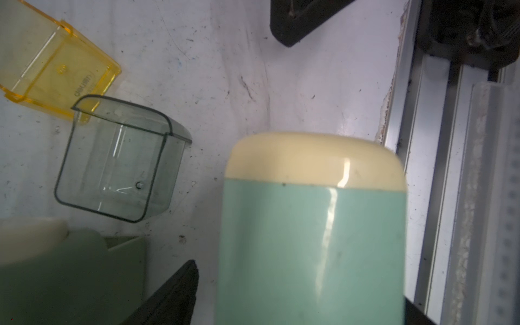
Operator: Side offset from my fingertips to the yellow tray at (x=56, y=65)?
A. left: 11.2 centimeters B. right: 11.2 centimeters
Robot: A
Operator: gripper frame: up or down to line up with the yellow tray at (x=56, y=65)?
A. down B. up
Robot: B
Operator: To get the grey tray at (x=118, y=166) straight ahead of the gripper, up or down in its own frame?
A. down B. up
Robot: B
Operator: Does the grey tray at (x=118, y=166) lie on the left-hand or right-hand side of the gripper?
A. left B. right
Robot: A
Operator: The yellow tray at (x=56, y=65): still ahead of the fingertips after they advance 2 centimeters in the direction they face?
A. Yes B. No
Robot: A
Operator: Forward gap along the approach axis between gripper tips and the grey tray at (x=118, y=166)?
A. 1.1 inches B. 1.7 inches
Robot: B
